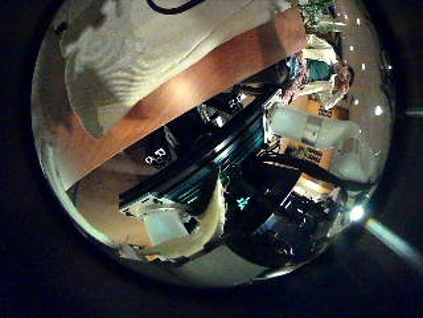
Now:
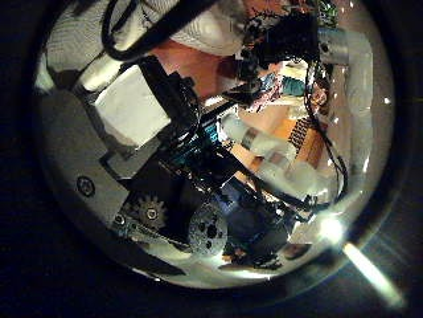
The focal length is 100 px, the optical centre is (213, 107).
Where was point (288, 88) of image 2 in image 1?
[314, 70]
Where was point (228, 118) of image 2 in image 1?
[276, 108]
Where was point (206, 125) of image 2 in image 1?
[251, 122]
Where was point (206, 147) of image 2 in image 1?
[250, 154]
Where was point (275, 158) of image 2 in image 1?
[349, 145]
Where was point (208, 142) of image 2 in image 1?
[252, 146]
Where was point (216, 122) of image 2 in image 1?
[262, 115]
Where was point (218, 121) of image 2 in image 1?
[265, 113]
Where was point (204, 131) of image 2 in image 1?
[247, 132]
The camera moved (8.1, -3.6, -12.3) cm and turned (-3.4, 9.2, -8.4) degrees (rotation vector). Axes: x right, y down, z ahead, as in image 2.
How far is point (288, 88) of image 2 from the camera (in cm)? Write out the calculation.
Same point in image 1: (314, 70)
Lens distortion: too large to triangulate
Estimated depth ≈ 91.8 cm
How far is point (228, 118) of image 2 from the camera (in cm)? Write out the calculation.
Same point in image 1: (276, 108)
Lens distortion: too large to triangulate
Estimated depth ≈ 43.9 cm
